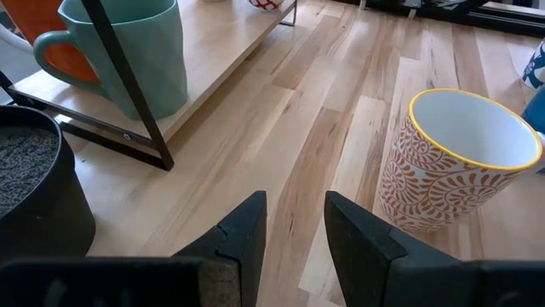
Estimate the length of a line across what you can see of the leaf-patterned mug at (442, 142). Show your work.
True span: about 9.0 cm
Opposite edges: (414, 97), (481, 203)
Span in pixels = sqrt((481 - 414)^2 + (203 - 97)^2) = 125 px
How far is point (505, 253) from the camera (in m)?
0.241
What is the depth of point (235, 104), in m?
0.365
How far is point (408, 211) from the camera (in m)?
0.229
